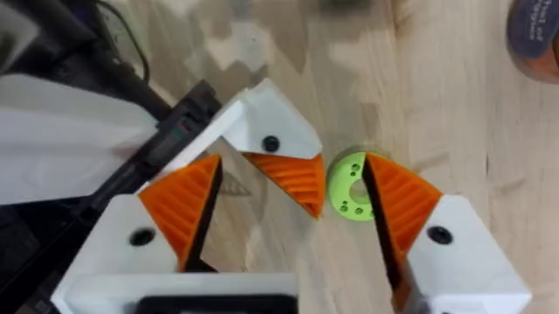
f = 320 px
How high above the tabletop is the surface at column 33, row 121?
25.0cm
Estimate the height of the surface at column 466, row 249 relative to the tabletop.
28.3cm
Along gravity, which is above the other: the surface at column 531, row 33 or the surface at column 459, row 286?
the surface at column 459, row 286
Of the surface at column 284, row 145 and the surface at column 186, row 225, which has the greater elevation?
the surface at column 186, row 225
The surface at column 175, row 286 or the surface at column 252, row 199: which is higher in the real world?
the surface at column 175, row 286
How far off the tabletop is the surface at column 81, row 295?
30.2cm
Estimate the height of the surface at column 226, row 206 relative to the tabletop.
0.0cm
